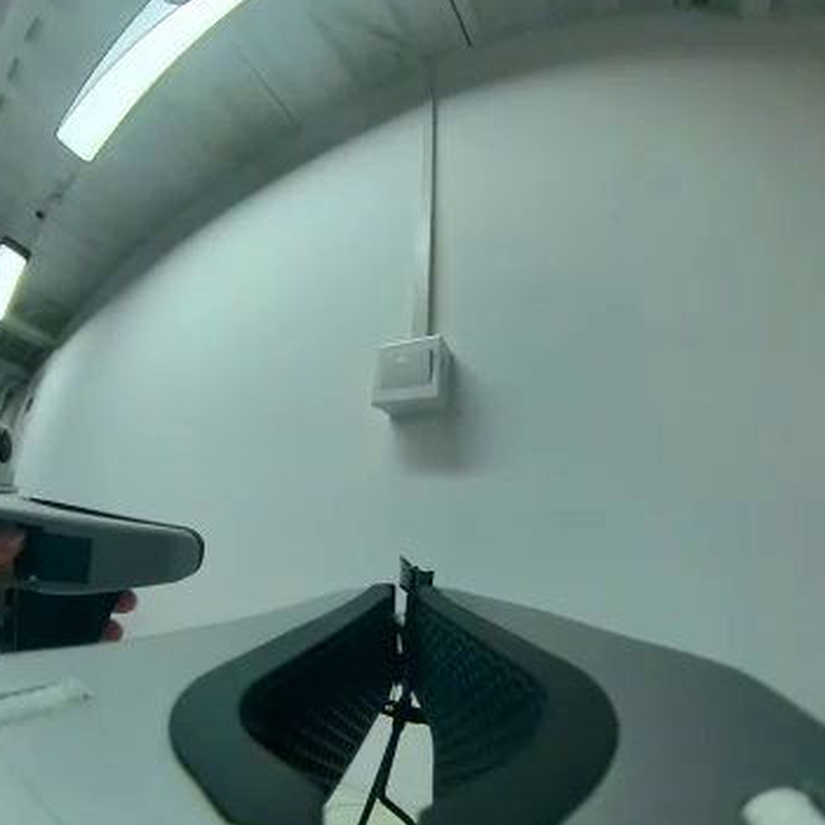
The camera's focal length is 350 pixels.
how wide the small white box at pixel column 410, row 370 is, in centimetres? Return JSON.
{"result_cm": 8.8}
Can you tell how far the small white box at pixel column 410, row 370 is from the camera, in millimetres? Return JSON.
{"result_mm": 408}
